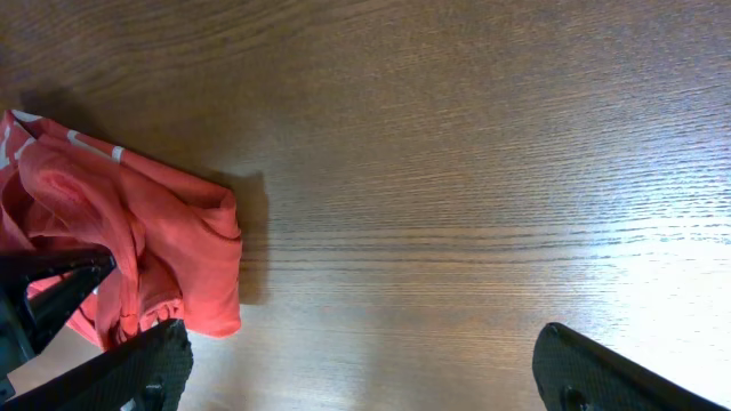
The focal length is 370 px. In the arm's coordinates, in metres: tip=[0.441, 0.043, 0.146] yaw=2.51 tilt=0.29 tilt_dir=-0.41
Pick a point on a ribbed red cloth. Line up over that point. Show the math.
Ribbed red cloth: pixel (89, 194)
Spot straight below the gripper: (435, 147)
Offset right in the image: about -0.244 m
Offset up in the image: about -0.048 m
Image right, in the arm's axes = (cos(yaw), sin(yaw)) = (cos(2.51), sin(2.51)) = (-0.807, 0.590)
Image up, in the arm's axes = (-sin(yaw), cos(yaw)) = (-0.590, -0.807)
Move = offset right * image right + offset up * image up = -0.244 * (-0.807, 0.590) + (-0.048) * (-0.590, -0.807) = (0.225, -0.105) m
Target = tip + move = (0.441, 0.043) + (0.225, -0.105) = (0.666, -0.062) m
Length of the move = sqrt(0.225^2 + (-0.105)^2) = 0.248 m
Lined up to begin with (within 0.02 m)? 0.248 >= 0.02, so no
